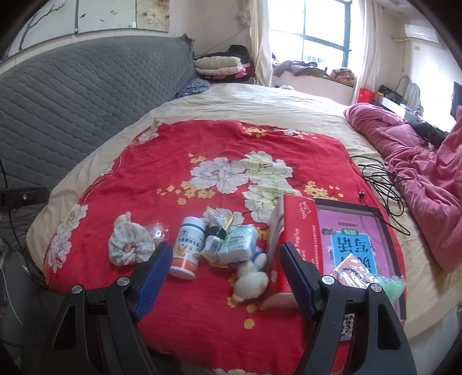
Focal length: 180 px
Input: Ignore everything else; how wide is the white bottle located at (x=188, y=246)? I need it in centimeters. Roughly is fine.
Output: ~4cm.
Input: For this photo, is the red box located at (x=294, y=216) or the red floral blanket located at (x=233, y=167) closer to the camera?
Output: The red box.
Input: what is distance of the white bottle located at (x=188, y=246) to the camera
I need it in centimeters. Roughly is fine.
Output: ~28cm.
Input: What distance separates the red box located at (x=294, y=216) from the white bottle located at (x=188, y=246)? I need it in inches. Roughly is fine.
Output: ~7in.
